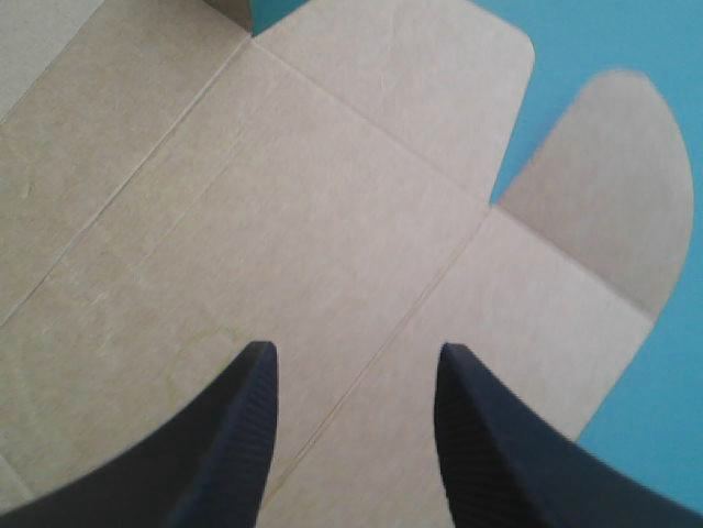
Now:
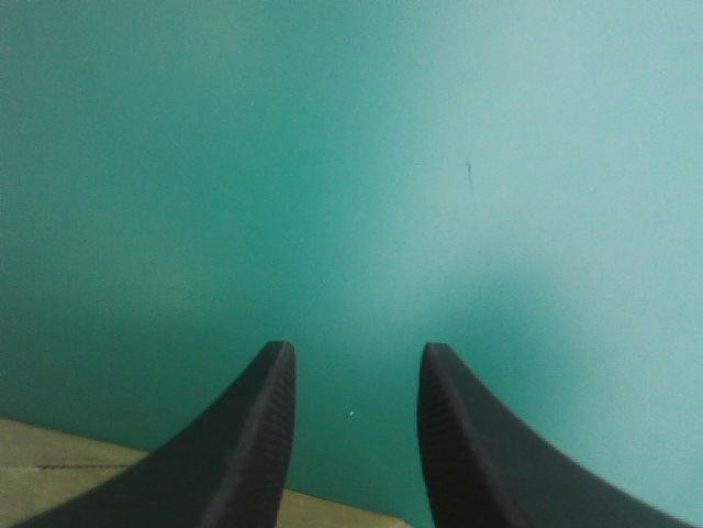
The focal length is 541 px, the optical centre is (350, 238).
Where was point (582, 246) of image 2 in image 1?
out of view
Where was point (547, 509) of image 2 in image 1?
on the gripper
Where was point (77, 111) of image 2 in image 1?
out of view
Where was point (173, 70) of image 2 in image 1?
out of view
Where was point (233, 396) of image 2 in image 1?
on the gripper
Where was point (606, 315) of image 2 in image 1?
out of view
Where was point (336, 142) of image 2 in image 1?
out of view
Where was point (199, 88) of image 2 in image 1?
out of view
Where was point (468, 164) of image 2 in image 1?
out of view
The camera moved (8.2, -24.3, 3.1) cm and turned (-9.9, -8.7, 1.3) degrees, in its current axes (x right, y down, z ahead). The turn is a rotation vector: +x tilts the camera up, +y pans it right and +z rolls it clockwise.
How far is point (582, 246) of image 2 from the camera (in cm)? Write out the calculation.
Match in image 1: out of view, so can't triangulate
Depth ≈ 24.8 cm
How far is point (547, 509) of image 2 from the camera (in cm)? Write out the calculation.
Match in image 1: it moves with the camera, so can't triangulate
Depth ≈ 6.3 cm
